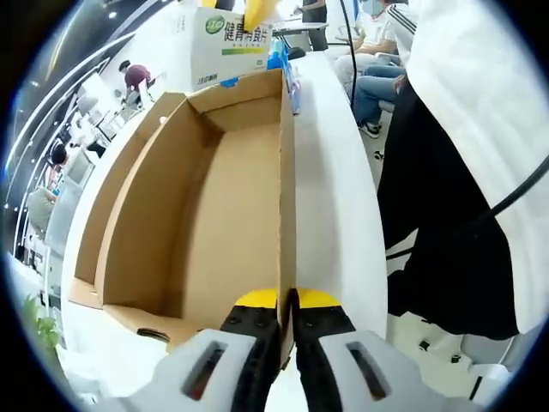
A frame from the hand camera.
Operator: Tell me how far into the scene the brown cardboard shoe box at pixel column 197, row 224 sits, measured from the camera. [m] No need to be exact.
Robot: 0.20 meters
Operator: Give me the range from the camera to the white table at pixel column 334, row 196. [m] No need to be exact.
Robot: 0.19 meters
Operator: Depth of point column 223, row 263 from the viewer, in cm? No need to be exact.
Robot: 17 centimeters
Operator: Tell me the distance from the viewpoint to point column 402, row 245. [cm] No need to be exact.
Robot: 82 centimeters
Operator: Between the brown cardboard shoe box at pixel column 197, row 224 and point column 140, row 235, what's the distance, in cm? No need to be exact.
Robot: 7 centimeters
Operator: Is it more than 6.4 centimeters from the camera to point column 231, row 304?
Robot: yes
